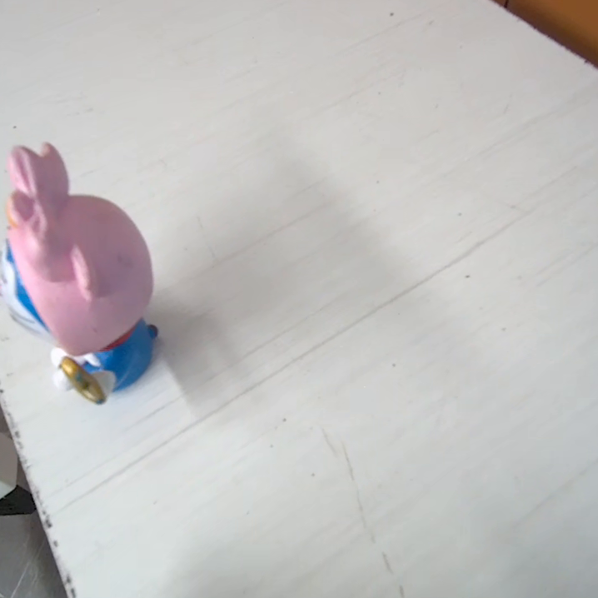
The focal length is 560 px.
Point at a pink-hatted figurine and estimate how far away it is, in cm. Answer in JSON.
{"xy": [76, 258], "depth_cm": 9.4}
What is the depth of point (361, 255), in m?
0.148
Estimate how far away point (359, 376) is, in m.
0.129
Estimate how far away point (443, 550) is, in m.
0.109
